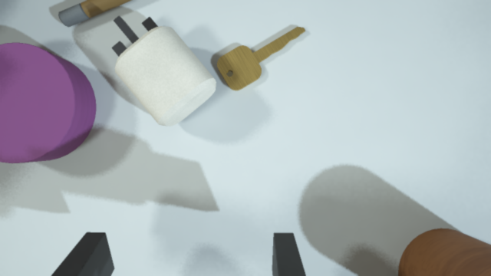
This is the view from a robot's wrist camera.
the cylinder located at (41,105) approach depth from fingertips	4.0 centimetres.
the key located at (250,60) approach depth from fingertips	7.1 centimetres.
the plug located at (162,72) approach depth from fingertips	3.8 centimetres.
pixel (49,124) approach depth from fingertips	3.6 centimetres.
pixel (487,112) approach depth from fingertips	6.4 centimetres.
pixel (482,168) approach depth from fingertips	5.0 centimetres.
